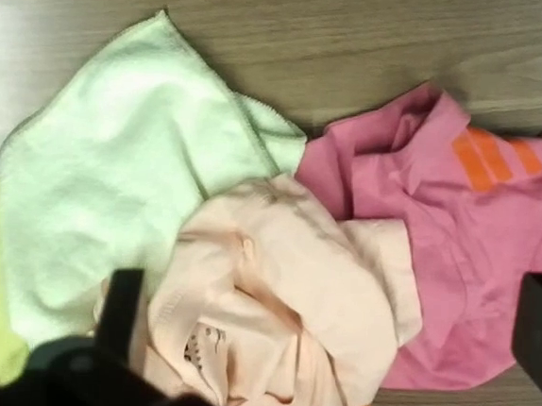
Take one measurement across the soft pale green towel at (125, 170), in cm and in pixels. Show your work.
Actual size ~ 18.5 cm
Opposite edges: (5, 271), (226, 86)
Size in pixels = sqrt((226 - 5)**2 + (271 - 86)**2) = 288 px
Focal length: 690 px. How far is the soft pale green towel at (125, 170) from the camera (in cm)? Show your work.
Depth = focal length * actual size / size in pixels = 690 * 18.5 / 288 = 44.3 cm
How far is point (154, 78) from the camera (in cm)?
44.9
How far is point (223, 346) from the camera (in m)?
0.473
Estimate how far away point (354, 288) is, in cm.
44.5
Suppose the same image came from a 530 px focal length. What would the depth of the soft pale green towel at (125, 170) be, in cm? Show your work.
Depth = focal length * actual size / size in pixels = 530 * 18.5 / 288 = 34.0 cm
